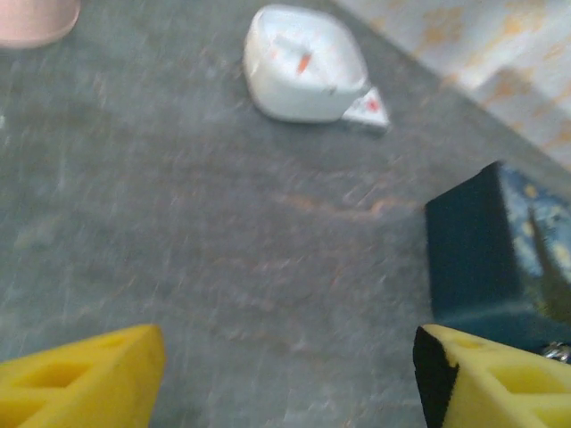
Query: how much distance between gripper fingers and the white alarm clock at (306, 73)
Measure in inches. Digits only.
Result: 8.9
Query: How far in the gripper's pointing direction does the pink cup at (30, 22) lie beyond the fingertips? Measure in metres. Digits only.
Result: 0.162
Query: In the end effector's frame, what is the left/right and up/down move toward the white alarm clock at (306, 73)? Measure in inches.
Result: right 0.6; up 2.1
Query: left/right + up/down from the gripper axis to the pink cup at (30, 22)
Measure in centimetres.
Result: left 15.1; up 8.5
